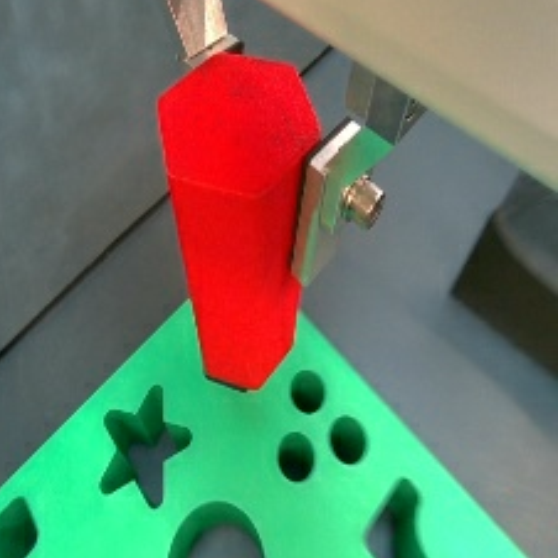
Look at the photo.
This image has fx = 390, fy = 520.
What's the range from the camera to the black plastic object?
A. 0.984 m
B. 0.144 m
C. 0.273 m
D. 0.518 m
C. 0.273 m
